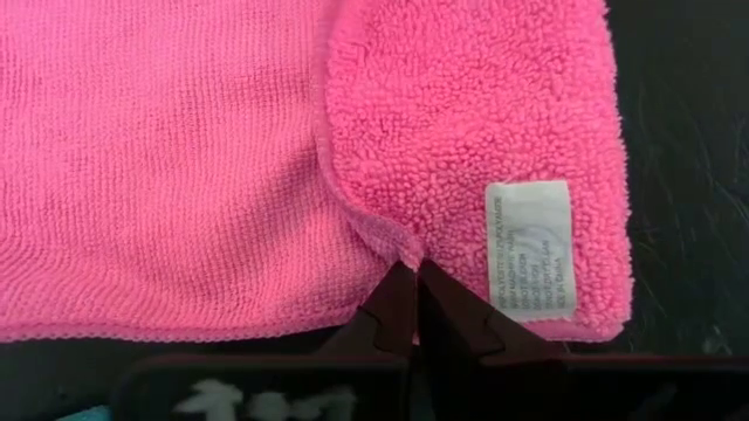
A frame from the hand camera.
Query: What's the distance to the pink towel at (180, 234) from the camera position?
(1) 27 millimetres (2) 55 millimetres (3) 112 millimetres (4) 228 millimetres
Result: 3
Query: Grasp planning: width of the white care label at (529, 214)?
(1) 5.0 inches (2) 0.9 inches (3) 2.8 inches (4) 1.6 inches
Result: 2
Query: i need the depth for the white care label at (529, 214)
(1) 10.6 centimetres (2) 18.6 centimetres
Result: 1
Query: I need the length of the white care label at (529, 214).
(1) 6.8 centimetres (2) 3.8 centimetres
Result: 2
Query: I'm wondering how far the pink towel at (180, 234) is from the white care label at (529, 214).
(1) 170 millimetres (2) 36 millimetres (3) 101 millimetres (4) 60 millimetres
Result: 3
